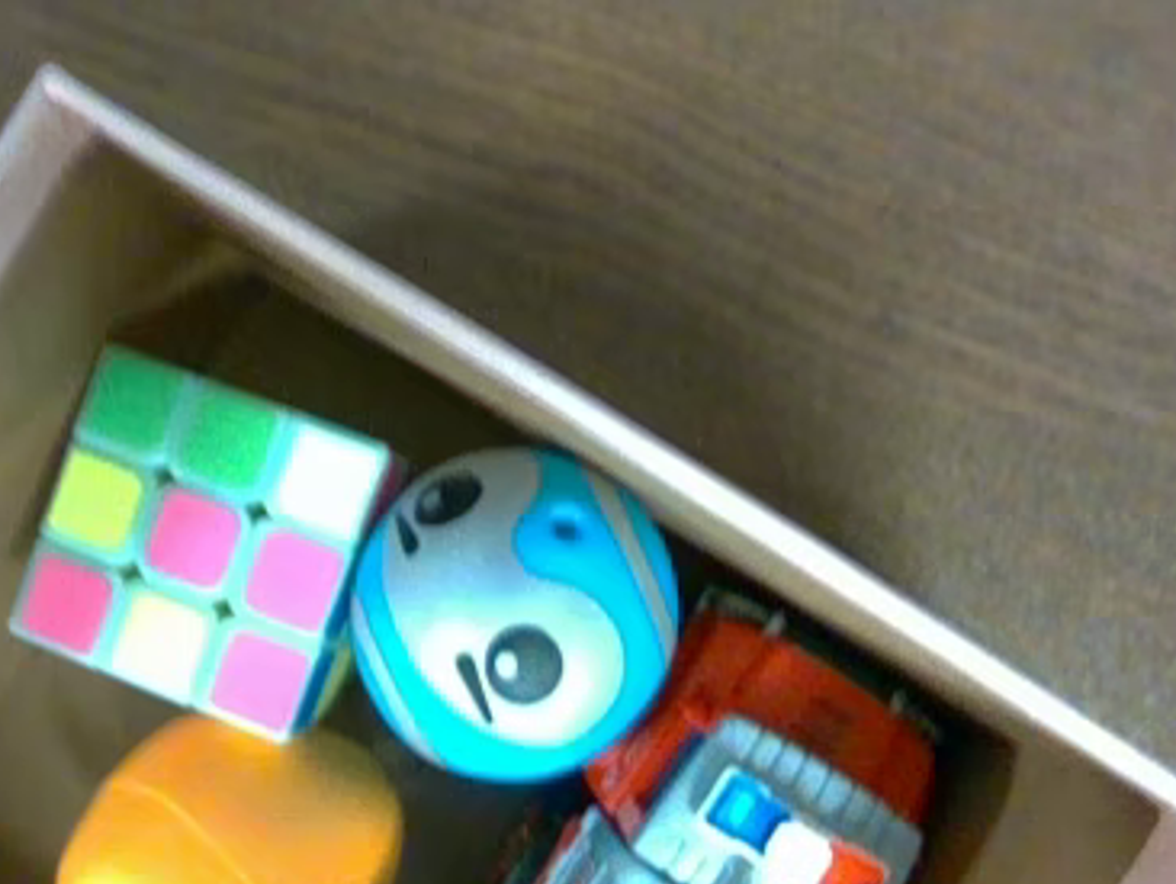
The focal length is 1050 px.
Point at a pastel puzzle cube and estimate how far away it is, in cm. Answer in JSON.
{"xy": [220, 496], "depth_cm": 19.1}
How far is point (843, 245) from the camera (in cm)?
23.5
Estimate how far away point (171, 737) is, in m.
0.193
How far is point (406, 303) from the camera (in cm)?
14.1
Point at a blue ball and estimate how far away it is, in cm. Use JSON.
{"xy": [518, 596], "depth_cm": 18.1}
